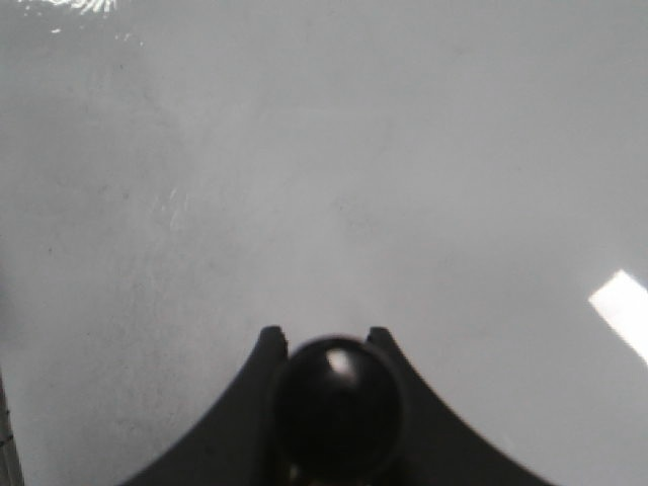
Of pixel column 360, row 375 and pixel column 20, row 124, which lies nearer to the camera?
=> Pixel column 360, row 375
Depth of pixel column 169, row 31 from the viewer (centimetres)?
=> Approx. 21.9 centimeters
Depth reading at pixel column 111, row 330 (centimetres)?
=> Approx. 18.8 centimeters
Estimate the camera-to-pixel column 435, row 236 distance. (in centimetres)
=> Approx. 18.6 centimeters
